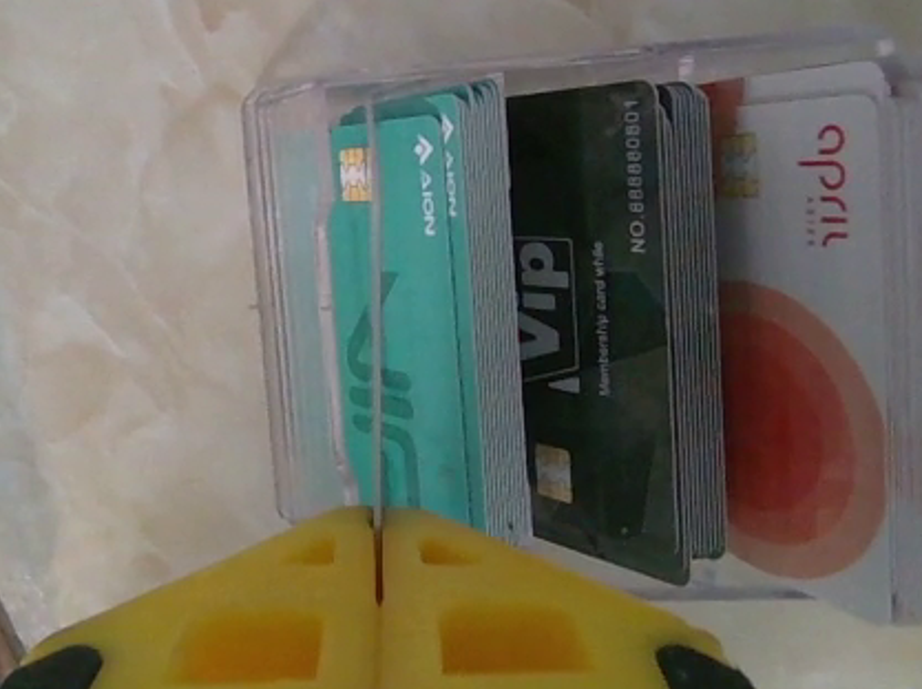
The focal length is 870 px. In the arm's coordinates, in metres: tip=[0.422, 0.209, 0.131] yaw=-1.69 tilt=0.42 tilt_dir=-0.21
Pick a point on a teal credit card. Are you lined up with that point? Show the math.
Teal credit card: at (427, 456)
Where the gripper would land: (353, 391)
Gap right in the picture ≈ 0.014 m
Gap up in the picture ≈ -0.011 m
Picture right, in the arm's axes = (cos(yaw), sin(yaw)) = (cos(-1.69), sin(-1.69)) = (-0.119, -0.993)
Picture up, in the arm's axes = (-sin(yaw), cos(yaw)) = (0.993, -0.119)
Move = gap right × picture right + gap up × picture up = 0.014 × (-0.119, -0.993) + (-0.011) × (0.993, -0.119) = (-0.013, -0.013) m
Target = tip + move = (0.422, 0.209) + (-0.013, -0.013) = (0.409, 0.196) m
Distance to move = √((-0.013)² + (-0.013)²) = 0.018 m
Lined up (within 0.02 m)? 0.018 < 0.02, so yes
